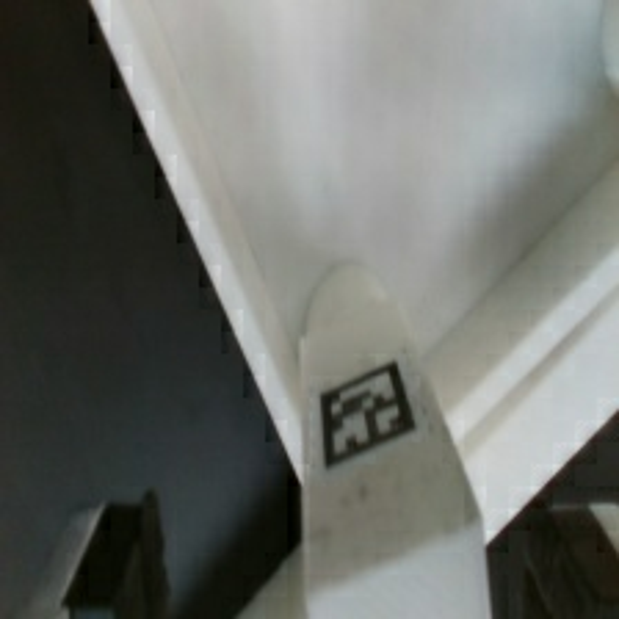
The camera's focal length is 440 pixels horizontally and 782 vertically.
Estimate how far from the lens the spot at <62, 308> is. (Unit: cm)
Answer:
About 15.9 cm
Which is closer to where the photo was taken from, the spot at <139, 45> or the spot at <473, 471>?
Answer:
The spot at <139, 45>
I need to know: is the spot at <302, 42> over 9 cm from the camera?
Answer:
Yes
distance camera the spot at <15, 310>
(Unit: cm)
Answer:
About 15.9 cm
What distance separates the spot at <164, 225> from the camera, in cm?
Answer:
About 15.4 cm
At what distance from the camera does the spot at <330, 214> appear, in cm?
Answer:
About 15.3 cm
